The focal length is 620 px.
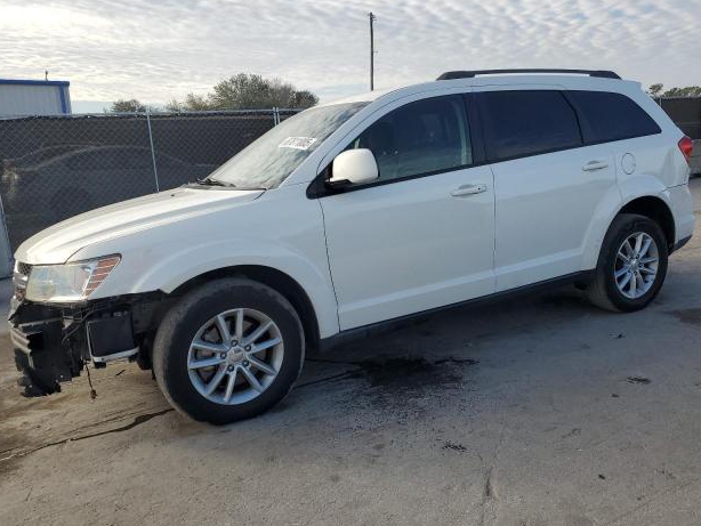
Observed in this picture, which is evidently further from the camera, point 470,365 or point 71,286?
point 470,365

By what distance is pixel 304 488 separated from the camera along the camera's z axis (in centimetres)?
293

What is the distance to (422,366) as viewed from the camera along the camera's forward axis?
171 inches

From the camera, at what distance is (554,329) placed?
4999mm

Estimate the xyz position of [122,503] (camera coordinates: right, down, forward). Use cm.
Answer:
(-106, 112, 291)

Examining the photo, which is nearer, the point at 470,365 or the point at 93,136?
the point at 470,365

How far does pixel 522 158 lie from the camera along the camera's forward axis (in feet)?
14.8

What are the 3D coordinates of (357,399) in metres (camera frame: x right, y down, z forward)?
(0.05, 0.85, 3.88)

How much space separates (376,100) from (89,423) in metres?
2.72

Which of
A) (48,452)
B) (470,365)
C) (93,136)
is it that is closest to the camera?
(48,452)

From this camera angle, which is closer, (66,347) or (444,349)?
(66,347)

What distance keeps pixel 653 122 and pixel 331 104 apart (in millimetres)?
2769

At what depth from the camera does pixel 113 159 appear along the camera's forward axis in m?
10.5

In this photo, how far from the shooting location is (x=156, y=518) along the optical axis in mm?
2767

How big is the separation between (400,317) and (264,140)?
1768mm

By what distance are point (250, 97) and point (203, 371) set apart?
3415cm

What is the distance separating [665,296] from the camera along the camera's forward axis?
18.7 feet

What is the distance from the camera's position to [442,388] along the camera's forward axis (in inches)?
156

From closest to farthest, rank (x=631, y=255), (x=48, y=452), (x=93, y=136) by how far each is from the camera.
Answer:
(x=48, y=452) → (x=631, y=255) → (x=93, y=136)

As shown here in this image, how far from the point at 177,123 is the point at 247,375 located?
326 inches

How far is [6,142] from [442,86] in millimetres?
7667

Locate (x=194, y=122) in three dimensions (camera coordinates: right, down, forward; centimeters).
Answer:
(-274, -246, 1097)

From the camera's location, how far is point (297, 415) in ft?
12.2
